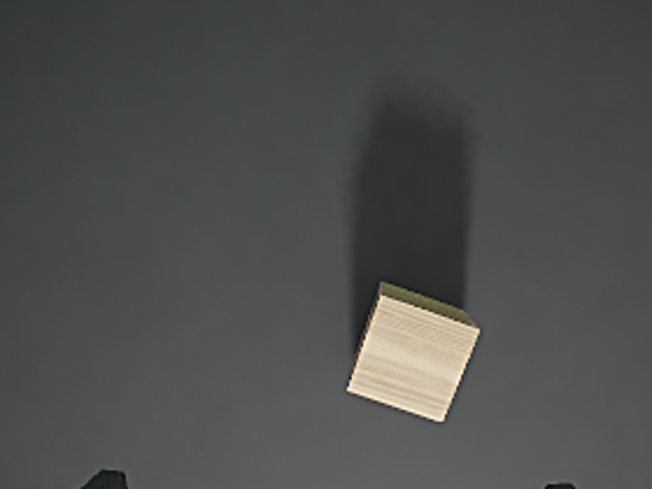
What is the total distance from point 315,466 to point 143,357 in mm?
127

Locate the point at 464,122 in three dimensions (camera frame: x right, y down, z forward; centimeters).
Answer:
(7.4, -6.9, 28.2)

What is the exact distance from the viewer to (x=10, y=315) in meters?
0.320

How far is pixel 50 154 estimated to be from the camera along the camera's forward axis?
12.17 inches

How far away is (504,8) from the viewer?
0.904 feet

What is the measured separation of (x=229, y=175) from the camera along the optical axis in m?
0.298

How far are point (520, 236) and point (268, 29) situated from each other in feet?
0.603

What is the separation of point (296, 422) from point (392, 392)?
3.29 inches

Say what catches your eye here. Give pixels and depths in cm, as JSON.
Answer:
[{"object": "cube", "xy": [413, 352], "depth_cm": 24.3}]

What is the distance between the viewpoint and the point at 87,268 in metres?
0.311

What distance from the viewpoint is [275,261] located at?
0.977 feet

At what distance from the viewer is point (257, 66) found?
292mm

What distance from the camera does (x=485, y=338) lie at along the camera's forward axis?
288 mm

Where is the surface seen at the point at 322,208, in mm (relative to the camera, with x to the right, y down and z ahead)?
(-2, -20, 293)
